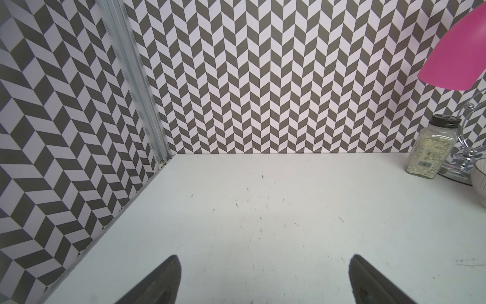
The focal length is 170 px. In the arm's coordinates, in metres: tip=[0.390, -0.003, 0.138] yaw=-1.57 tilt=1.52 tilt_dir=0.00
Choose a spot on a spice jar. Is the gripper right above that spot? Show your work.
Spice jar: pixel (438, 136)
Spot straight below the gripper: below the image
Gap right in the image ~ 0.335 m
Gap up in the image ~ 0.248 m
Image right, in the arm's axes = (cos(yaw), sin(yaw)) = (cos(-1.57), sin(-1.57)) = (0.001, -1.000)
Image up, in the arm's axes = (-sin(yaw), cos(yaw)) = (1.000, 0.001)
Move = gap right * image right + gap up * image up = 0.335 * (0.001, -1.000) + 0.248 * (1.000, 0.001) = (0.248, -0.335) m
Target = tip + move = (0.390, -0.003) + (0.248, -0.335) = (0.638, -0.338) m
Distance to move = sqrt(0.248**2 + (-0.335)**2) = 0.417 m
Lined up (within 0.02 m)? 0.417 >= 0.02, so no
